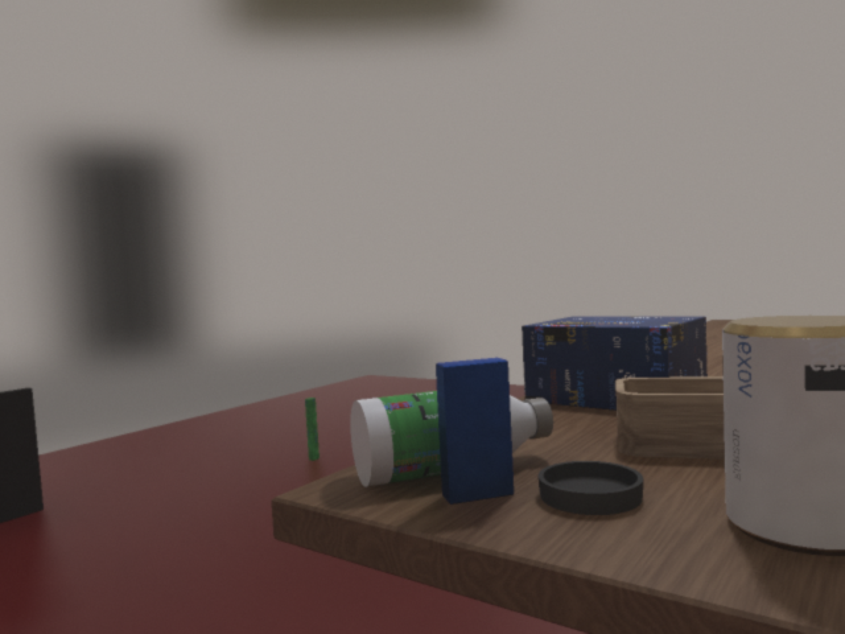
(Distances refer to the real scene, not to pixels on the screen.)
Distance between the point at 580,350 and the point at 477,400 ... 279 mm
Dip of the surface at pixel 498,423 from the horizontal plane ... 90°
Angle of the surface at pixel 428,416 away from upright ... 38°
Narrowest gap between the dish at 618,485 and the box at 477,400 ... 16 mm
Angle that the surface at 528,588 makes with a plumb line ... 0°
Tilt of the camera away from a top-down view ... 86°
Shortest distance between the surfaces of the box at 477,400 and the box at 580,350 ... 245 mm
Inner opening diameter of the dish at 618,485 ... 57 mm
